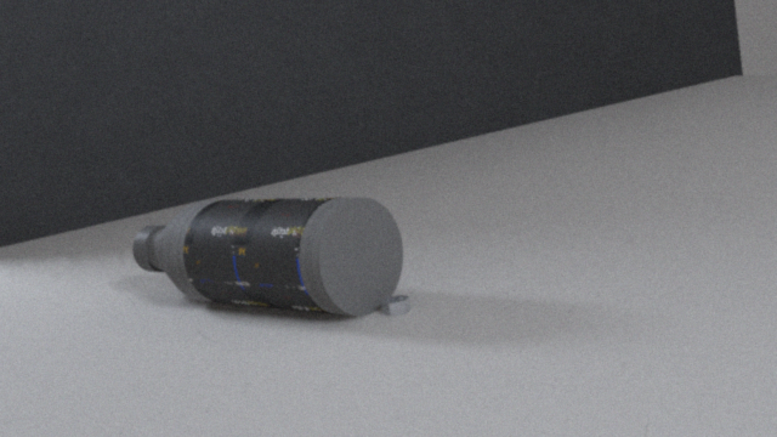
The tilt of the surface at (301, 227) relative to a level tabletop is 46 deg.
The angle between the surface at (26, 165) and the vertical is 0 deg.
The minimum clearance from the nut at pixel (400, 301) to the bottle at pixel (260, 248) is 6 mm.
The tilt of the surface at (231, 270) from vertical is 1 deg.
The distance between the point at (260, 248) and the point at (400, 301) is 79 mm.
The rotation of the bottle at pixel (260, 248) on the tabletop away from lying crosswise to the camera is 43 deg.
